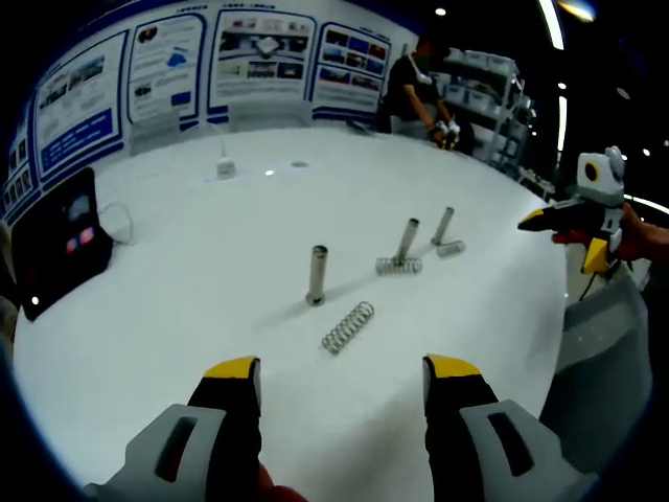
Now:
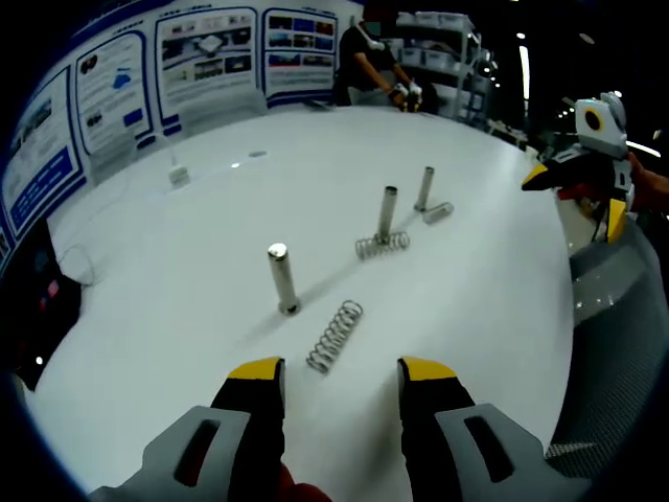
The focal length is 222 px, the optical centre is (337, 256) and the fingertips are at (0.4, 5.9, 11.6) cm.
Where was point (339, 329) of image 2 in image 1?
[352, 322]
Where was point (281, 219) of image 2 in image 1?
[316, 227]
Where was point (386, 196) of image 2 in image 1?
[408, 226]
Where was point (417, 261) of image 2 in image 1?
[427, 285]
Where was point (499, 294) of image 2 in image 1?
[491, 325]
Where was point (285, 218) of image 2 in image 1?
[320, 226]
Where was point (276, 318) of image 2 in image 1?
[301, 306]
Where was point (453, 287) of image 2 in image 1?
[451, 311]
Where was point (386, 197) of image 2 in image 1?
[408, 227]
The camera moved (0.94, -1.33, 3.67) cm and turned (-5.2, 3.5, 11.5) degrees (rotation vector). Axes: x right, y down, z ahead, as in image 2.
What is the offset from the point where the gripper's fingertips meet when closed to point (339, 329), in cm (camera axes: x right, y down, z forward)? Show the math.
Match in image 1: (352, 322)
Lens distortion: small
With the camera's turn undone = (352, 322) rotated by (5.2, -3.5, -11.5) degrees = (349, 298)
Shift in y = 298 − 329 = -31 px
Pixels from centre = 298 − 256 = 42 px
Depth = (focal length × move down − pixels from centre × move ahead) ÷ shift = (222 × (-1.33) − 42 × 3.67) ÷ (-31) = (-295.26 − 154.14) ÷ (-31) = -449.4 ÷ (-31) = 14.5 cm
Right of the camera = (x − centre x) × depth ÷ focal length = (339 − 337) × 14.5 ÷ 222 = 0.1 cm
Down from the camera = (y − centre y) × depth ÷ focal length = (329 − 256) × 14.5 ÷ 222 = 4.8 cm
Offset = (right, down, depth) − fingertips = (0.1, 4.8, 14.5) − (0.4, 5.9, 11.6) = (-0.3, -1.1, 2.9) cm
Between the fingers? no
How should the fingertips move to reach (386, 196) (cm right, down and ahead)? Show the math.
Match in image 1: (408, 226)
Lens distortion: small
With the camera's turn undone = (408, 226) rotated by (5.2, -3.5, -11.5) degrees = (385, 194)
Shift in y = 194 − 196 = -2 px, too small to triangulate
Estimated depth ≈ 18.3 cm
Right of the camera ≈ 4.2 cm
Down from the camera ≈ -5.2 cm
Offset = (right, down, depth) − fingertips = (4.2, -5.2, 18.3) − (0.4, 5.9, 11.6) = (3.8, -11.1, 6.7) cm
Between the fingers? no
